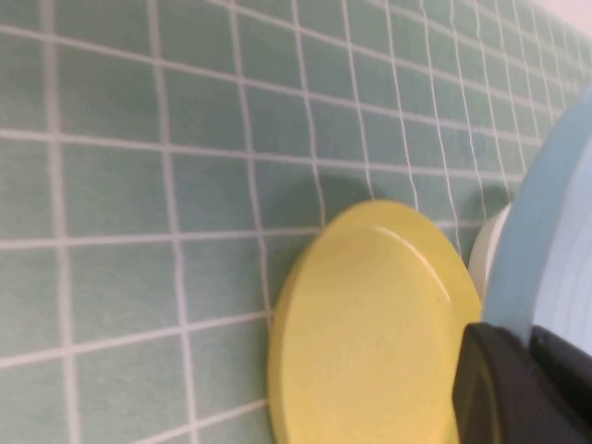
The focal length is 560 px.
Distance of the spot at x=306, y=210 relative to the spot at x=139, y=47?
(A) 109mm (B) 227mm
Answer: A
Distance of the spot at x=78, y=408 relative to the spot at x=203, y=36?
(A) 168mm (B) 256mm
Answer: A
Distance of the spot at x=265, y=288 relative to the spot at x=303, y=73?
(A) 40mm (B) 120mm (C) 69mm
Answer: B
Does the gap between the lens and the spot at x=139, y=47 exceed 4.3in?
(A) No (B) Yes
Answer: B
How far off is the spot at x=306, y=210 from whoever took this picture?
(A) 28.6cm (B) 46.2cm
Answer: A
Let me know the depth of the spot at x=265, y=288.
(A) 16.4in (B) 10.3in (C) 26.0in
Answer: B
